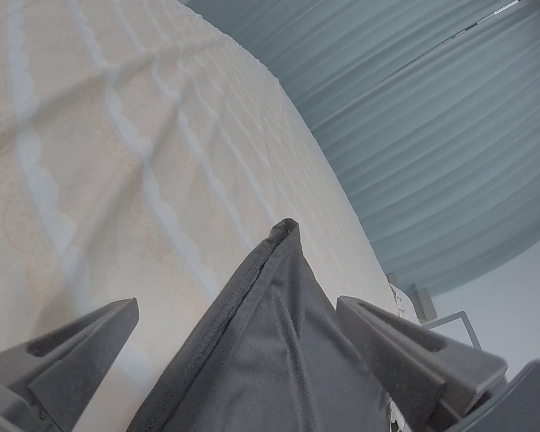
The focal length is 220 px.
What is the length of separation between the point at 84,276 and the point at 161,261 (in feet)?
0.17

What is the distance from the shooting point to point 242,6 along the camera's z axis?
1.28m

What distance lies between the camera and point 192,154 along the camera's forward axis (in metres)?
0.20

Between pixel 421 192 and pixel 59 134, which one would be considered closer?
pixel 59 134

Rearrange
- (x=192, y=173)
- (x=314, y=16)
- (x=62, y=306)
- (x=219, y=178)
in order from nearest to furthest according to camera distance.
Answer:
(x=62, y=306)
(x=192, y=173)
(x=219, y=178)
(x=314, y=16)

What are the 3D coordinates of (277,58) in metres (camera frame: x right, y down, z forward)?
(0.091, -1.162, 1.380)

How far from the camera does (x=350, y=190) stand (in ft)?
5.11

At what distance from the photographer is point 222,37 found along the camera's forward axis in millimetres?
538

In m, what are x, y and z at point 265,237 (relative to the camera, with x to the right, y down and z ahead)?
(-0.005, 0.025, 0.255)

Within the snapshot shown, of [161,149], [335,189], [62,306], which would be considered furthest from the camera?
[335,189]

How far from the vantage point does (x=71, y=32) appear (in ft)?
0.34

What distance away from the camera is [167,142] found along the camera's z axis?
6.78 inches

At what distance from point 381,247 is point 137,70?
5.966 ft

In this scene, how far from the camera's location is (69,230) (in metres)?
0.08

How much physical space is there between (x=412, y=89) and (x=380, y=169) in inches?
23.50

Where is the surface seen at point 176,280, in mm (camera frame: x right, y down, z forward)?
(-61, 44, 134)

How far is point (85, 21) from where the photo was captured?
0.395ft

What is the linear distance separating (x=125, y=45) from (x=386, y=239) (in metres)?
1.82

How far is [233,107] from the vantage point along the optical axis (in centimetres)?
34.1

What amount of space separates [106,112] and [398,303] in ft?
5.18

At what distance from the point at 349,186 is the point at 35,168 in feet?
5.40

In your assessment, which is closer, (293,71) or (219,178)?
(219,178)

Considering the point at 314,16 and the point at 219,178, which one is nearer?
the point at 219,178
